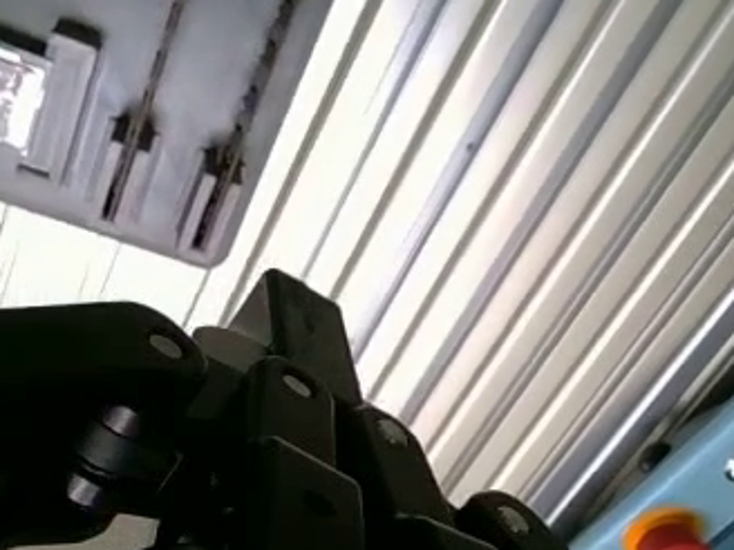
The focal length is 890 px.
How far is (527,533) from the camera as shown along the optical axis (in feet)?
0.380

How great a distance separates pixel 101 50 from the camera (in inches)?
12.51

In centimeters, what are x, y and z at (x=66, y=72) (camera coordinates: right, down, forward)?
(-10.8, -7.3, 31.3)

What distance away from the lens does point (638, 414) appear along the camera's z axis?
0.433 meters

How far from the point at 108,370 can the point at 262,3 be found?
0.245m

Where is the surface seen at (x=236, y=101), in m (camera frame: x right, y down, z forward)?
(-0.049, -0.064, 0.334)

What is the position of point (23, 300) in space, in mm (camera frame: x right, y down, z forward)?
(-148, 11, 367)

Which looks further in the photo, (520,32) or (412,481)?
(520,32)

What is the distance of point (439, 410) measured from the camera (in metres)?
0.422

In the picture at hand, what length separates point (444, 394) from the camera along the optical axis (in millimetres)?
418

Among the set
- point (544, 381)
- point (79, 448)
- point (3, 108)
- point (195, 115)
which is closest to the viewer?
point (79, 448)

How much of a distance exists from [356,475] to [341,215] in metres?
0.263

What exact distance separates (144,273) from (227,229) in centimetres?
4.3

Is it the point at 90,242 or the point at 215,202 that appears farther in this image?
the point at 90,242

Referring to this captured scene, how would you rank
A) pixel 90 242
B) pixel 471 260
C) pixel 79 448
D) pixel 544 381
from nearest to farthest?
1. pixel 79 448
2. pixel 90 242
3. pixel 471 260
4. pixel 544 381

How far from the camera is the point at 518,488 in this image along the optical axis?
0.448 metres

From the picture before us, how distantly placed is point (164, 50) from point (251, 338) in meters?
0.213

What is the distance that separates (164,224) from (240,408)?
0.253 metres

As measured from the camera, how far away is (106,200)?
1.052 feet

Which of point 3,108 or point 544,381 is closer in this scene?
point 3,108

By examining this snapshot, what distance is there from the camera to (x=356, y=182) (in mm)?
364

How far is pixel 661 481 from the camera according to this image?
1.348 feet

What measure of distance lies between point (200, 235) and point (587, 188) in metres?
0.158
